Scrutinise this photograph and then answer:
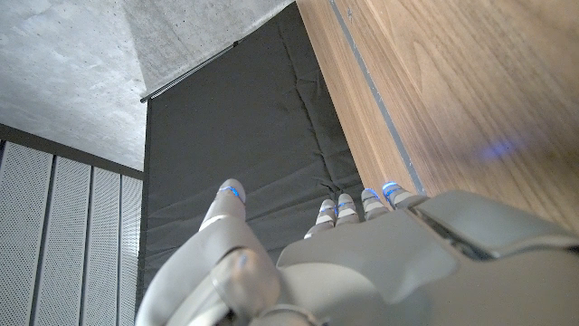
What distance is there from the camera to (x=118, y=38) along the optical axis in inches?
31.93

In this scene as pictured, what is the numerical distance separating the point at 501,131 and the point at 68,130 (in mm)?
1749

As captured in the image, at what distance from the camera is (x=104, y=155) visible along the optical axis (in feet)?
4.64

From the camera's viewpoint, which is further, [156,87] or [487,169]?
[156,87]

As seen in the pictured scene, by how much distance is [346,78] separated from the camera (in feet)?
1.26

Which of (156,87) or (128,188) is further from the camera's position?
(128,188)

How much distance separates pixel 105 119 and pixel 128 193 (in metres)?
0.65

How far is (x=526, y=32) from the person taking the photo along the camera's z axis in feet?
0.30

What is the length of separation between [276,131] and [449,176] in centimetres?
59.7

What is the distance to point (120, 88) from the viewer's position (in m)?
1.00

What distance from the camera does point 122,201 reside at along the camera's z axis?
1.52 m

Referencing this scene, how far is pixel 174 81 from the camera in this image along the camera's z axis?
1.03 m

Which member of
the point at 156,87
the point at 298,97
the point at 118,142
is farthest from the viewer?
the point at 118,142

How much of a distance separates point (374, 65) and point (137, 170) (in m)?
2.02

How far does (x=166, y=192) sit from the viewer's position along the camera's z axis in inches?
32.75

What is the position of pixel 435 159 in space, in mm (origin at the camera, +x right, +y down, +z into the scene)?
(132, -11, 183)

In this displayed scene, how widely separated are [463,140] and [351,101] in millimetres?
271

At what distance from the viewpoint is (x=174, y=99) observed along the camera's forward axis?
99.2cm

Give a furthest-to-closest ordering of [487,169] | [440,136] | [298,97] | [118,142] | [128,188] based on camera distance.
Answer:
[128,188]
[118,142]
[298,97]
[440,136]
[487,169]

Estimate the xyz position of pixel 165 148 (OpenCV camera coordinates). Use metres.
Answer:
(-0.569, -0.100, 0.909)

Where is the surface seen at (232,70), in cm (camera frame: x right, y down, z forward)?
(-25.6, -42.0, 89.1)

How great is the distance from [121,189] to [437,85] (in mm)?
1981

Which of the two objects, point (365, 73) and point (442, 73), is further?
point (365, 73)
